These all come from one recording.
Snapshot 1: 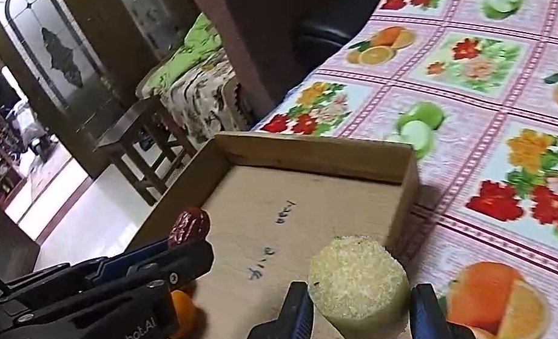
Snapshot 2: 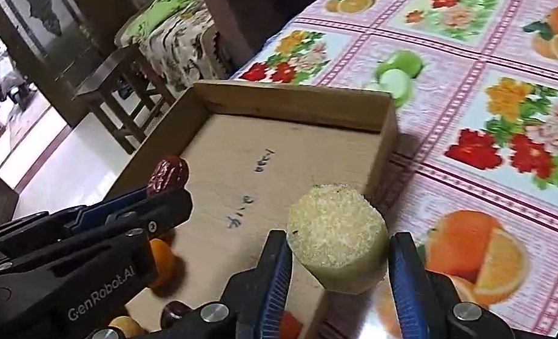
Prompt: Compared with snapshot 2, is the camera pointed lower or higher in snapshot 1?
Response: higher

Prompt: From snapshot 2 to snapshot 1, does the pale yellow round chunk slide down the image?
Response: yes

